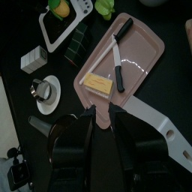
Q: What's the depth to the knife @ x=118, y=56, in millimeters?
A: About 321 millimeters from the camera.
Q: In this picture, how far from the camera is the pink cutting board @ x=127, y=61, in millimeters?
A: It's 317 millimeters away.
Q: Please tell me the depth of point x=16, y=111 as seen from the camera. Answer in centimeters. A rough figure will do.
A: It's 46 centimeters away.
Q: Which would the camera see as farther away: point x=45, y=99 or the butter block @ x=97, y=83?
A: Probably point x=45, y=99.
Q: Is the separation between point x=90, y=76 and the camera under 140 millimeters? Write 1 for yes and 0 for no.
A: 0
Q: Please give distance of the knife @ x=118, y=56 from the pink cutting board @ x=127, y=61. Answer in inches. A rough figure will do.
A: Around 1 inch, point to point.
